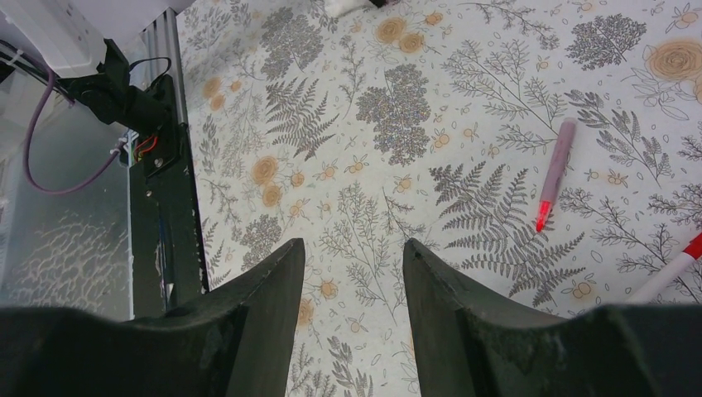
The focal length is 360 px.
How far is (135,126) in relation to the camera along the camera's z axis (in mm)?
548

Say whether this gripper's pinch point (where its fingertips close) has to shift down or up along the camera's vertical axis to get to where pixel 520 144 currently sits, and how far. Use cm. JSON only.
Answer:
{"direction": "up", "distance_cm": 7.2}

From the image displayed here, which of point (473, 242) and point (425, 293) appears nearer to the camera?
point (425, 293)

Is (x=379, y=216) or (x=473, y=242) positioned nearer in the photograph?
(x=473, y=242)

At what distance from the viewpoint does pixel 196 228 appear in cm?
47.9

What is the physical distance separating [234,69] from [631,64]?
508 mm

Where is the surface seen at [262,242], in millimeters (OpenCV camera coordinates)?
(-109, 47, 423)

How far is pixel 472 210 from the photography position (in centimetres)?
33.0

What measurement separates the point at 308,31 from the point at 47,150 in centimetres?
64.6

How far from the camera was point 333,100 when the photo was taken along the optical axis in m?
0.450

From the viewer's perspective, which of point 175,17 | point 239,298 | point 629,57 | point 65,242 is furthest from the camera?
point 175,17

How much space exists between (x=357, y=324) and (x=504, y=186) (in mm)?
188

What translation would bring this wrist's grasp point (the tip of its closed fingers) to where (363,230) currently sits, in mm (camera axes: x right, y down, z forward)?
(11, 10, 221)

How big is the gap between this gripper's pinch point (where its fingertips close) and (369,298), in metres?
0.209

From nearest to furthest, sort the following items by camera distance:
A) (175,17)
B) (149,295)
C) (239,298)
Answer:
(239,298)
(149,295)
(175,17)

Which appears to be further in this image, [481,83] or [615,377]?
[481,83]

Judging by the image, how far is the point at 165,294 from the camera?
0.458 m

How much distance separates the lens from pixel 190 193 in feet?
1.654

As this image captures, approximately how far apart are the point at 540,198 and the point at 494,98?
0.118 meters

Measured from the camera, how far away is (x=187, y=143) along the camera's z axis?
55.1 centimetres

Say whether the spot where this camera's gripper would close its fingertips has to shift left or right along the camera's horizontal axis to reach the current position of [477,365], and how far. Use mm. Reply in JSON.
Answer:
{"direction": "right", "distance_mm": 21}

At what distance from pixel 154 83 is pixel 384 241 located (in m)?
0.538

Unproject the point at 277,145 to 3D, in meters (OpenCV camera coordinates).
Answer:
(-0.099, -0.074, 0.464)

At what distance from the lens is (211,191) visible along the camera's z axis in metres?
0.490

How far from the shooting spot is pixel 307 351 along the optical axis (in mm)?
353

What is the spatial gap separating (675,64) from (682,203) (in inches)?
4.88

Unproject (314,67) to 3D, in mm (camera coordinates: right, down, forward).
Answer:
(-55, -184, 485)
